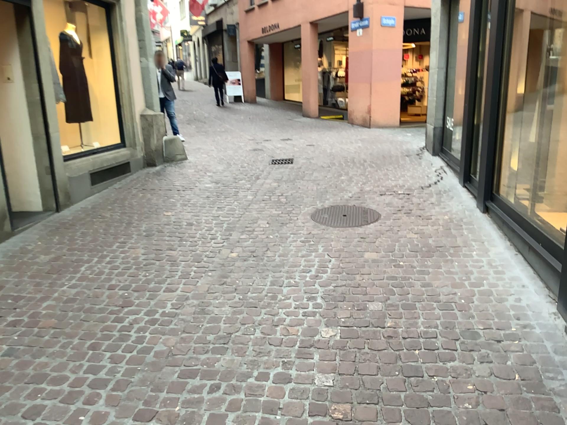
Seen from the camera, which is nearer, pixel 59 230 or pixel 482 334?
pixel 482 334

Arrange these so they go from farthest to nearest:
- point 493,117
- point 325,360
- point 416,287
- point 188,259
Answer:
point 493,117
point 188,259
point 416,287
point 325,360

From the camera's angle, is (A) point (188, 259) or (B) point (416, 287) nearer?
(B) point (416, 287)

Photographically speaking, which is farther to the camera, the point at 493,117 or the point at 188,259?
the point at 493,117

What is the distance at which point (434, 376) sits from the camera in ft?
7.51

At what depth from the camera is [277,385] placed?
7.58 ft

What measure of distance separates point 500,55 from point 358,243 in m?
2.13

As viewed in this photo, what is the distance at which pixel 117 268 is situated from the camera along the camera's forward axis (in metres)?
3.75

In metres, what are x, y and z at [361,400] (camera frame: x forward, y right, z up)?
(2.17, 0.38, -0.87)

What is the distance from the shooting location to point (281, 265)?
12.1ft

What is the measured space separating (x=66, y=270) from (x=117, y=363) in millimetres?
1474

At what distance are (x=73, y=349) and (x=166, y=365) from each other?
1.93 feet

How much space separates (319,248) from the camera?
398cm

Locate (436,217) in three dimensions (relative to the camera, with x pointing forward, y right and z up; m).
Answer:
(4.53, 1.52, -0.04)

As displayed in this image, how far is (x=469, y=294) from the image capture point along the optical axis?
3.01 m

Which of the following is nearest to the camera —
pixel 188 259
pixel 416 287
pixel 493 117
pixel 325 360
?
pixel 325 360

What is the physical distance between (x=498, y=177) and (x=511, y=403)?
2717 millimetres

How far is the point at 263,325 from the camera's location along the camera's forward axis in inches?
112

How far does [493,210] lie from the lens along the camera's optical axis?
172 inches

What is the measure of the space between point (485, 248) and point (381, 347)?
1.66 meters

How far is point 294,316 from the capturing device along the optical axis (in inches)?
115

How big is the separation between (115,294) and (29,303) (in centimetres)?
57

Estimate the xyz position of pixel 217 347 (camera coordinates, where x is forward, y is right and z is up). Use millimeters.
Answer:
(2652, -348, -763)
